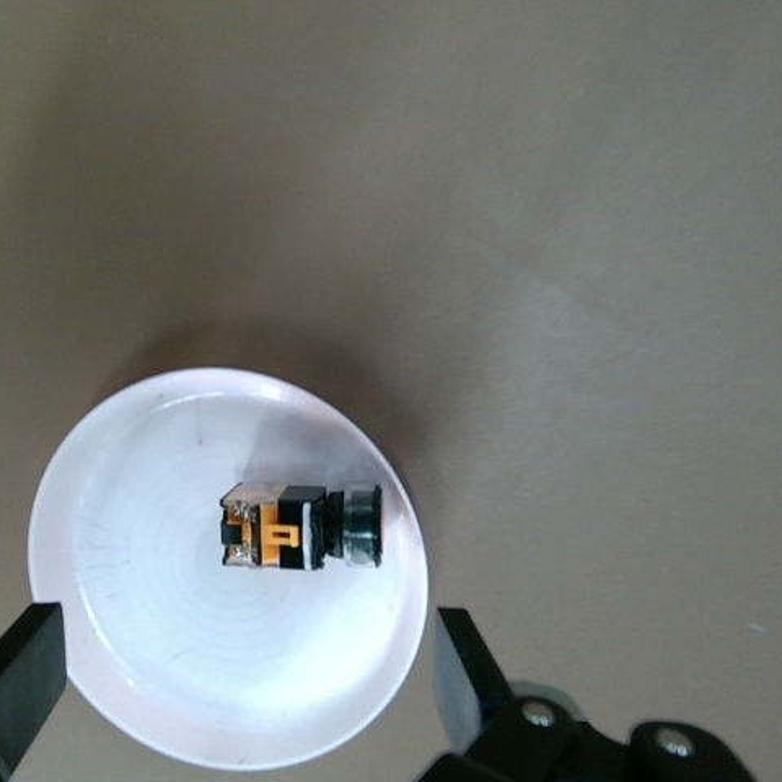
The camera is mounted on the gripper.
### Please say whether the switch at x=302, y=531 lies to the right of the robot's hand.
yes

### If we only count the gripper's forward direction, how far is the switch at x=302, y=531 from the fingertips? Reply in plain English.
The switch at x=302, y=531 lies ahead of the gripper tips, along the gripper axis, by 9 centimetres.

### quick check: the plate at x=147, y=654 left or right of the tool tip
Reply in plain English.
In this image, the plate at x=147, y=654 sits on the gripper's left.

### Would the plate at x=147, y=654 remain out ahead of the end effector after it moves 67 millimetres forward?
yes

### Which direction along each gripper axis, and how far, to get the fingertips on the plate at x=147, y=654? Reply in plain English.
The fingertips will meet the plate at x=147, y=654 after a gripper-frame move of 6 centimetres left, 9 centimetres down and 14 centimetres forward.

